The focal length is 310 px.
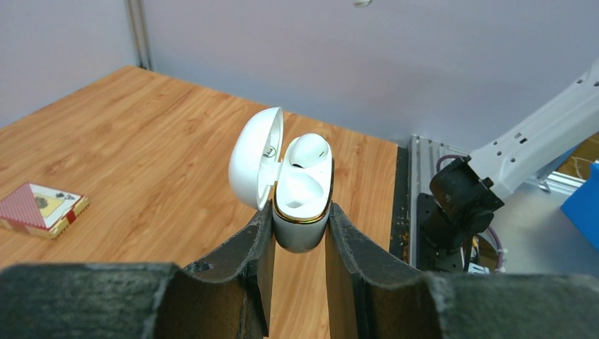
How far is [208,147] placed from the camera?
1.936 ft

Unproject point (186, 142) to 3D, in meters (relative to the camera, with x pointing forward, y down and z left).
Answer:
(0.591, -0.058, 0.231)

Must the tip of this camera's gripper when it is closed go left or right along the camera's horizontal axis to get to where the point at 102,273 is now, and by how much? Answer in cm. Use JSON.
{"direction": "left", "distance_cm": 2.1}

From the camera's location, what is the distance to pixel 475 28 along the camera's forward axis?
577mm

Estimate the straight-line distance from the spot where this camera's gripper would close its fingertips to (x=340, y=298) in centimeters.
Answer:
5.8

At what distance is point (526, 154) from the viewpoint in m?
0.37

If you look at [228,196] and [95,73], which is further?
[95,73]

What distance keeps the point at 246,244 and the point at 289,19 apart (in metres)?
0.67

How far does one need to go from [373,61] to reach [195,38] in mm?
434

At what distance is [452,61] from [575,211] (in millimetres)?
384

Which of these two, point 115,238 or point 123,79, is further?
point 123,79

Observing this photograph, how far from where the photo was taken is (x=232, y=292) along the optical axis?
5.3 cm

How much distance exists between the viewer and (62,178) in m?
0.48

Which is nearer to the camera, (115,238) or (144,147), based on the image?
(115,238)

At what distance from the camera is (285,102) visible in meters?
0.79

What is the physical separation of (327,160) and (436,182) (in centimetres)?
35.9

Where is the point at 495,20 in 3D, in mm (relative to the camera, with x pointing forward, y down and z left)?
(561, -283, -354)

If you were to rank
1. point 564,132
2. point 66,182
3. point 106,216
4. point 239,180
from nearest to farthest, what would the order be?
1. point 239,180
2. point 564,132
3. point 106,216
4. point 66,182

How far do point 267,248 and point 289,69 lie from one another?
683mm

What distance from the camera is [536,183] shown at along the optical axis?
68.1 cm

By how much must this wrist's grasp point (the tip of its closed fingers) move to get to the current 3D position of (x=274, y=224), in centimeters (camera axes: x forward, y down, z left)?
(-2.9, 0.3, 1.1)

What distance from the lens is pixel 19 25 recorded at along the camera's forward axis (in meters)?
0.52

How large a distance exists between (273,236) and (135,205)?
423 mm

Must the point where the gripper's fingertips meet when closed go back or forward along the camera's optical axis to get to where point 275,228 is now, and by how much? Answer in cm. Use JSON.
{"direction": "back", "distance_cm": 2.7}

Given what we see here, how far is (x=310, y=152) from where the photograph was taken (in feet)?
0.44

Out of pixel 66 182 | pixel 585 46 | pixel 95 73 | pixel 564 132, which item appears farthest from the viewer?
pixel 95 73

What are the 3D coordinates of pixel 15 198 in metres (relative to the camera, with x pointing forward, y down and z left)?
(0.414, 0.036, 0.397)
